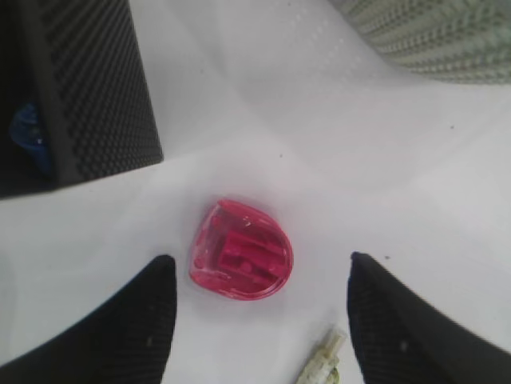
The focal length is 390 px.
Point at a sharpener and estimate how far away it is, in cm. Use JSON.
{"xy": [240, 261], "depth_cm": 15.7}
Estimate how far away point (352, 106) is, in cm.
17.4
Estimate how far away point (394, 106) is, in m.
0.18
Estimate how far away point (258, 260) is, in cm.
15.8
